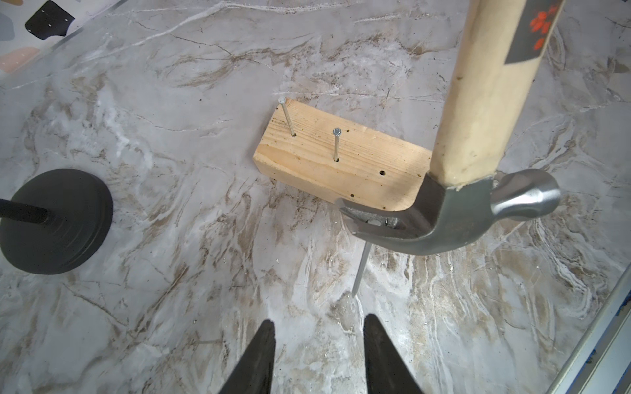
Input: How far must you still advance to be level with the thin grey nail at 361,264? Answer in centimetres.
Output: 12.4
Input: Work out how far left or right the thin grey nail at 361,264 is from the claw. Answer in centimetres. Count left as positive.
Output: -5.3
